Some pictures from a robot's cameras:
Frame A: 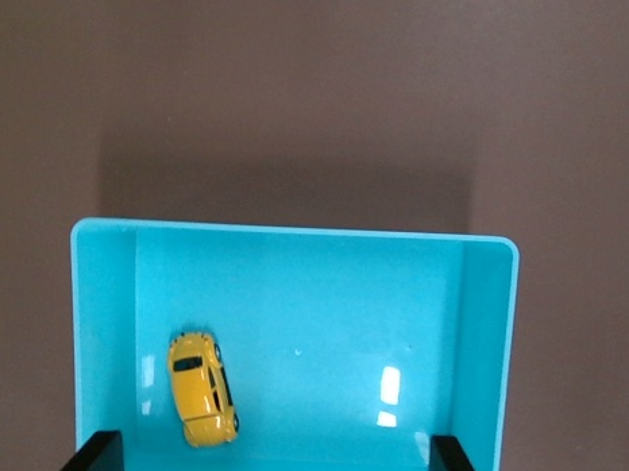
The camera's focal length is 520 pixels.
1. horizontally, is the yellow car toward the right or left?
left
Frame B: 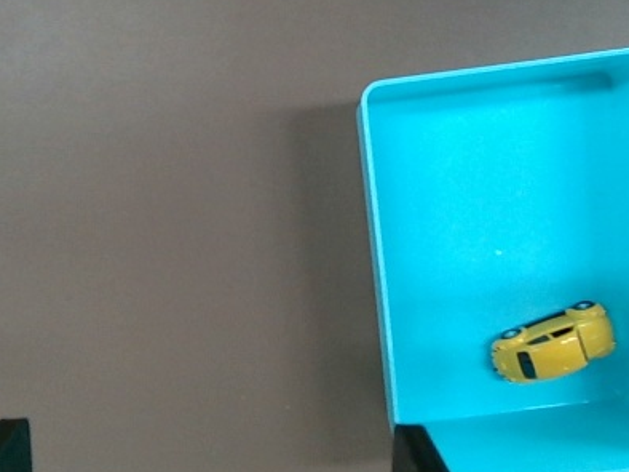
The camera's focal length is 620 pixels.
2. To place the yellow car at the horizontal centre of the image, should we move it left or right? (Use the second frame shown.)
left
